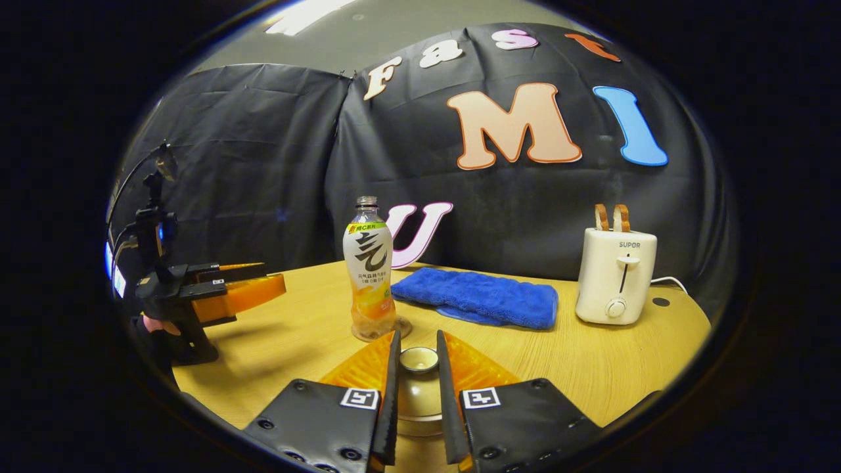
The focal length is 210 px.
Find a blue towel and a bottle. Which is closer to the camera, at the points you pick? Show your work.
Blue towel: at (477, 297), depth ~ 36.9 cm
Bottle: at (366, 242), depth ~ 23.7 cm
Comparison: 23.7 < 36.9
Answer: bottle
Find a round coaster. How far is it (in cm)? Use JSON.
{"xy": [401, 324], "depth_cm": 33.0}
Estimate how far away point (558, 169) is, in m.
0.480
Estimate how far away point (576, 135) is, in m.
0.409
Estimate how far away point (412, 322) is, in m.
0.345
